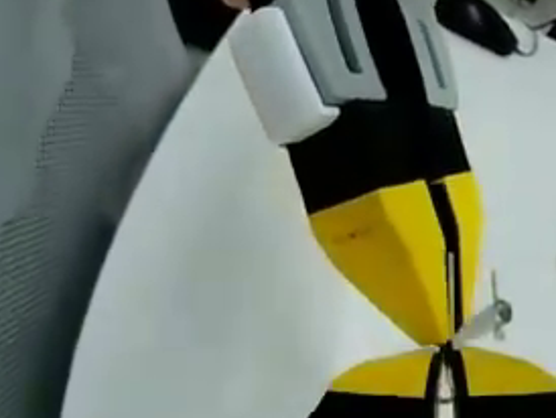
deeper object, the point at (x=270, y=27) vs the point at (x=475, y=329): The point at (x=475, y=329).
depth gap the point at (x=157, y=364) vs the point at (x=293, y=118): 11.6 cm.
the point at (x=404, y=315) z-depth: 10.8 cm.
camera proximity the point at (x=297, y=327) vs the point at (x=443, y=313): The point at (x=443, y=313).
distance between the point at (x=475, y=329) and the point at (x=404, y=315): 12.0 cm.
